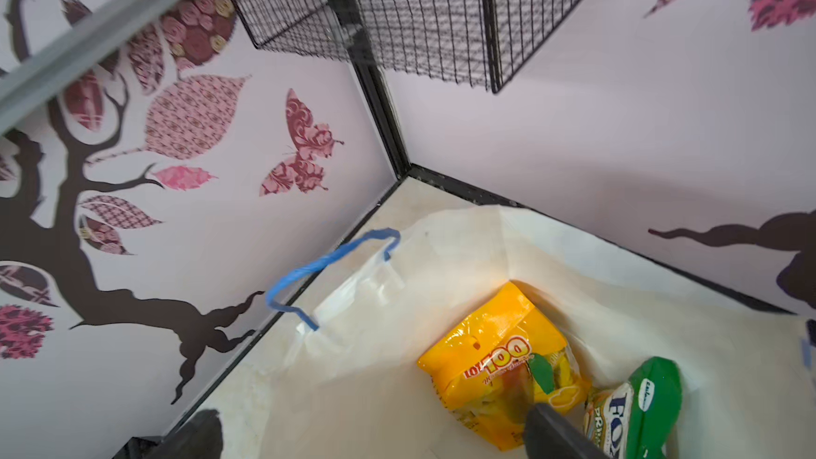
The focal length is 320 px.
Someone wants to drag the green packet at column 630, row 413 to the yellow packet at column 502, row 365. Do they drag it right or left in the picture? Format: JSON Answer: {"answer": "left"}
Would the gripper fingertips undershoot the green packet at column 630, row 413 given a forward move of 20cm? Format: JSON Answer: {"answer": false}
